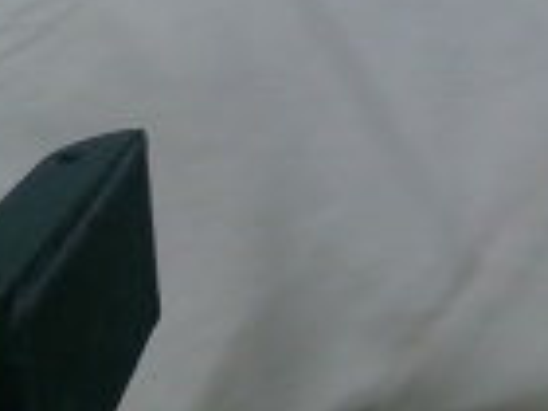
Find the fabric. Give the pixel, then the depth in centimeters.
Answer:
(279, 17), 19.7 centimeters

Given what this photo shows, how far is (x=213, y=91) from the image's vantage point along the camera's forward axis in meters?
0.189

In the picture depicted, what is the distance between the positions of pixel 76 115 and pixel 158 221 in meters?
0.033

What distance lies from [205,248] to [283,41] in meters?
0.054

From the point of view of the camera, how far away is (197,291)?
6.60 inches

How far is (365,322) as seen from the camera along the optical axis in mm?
162

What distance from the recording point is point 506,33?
193 millimetres

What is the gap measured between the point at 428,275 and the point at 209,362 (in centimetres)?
4.5

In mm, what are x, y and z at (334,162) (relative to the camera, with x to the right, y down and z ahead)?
(13, -9, 178)

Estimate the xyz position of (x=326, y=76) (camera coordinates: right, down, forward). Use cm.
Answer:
(1.2, -2.9, 18.9)

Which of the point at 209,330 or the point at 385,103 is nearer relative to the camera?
the point at 209,330

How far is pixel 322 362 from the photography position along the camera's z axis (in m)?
0.160

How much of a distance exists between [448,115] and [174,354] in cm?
7.6

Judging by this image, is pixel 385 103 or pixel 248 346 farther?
pixel 385 103

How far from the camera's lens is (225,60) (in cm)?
19.3

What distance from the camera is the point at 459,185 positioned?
0.175 m

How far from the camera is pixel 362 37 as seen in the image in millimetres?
193
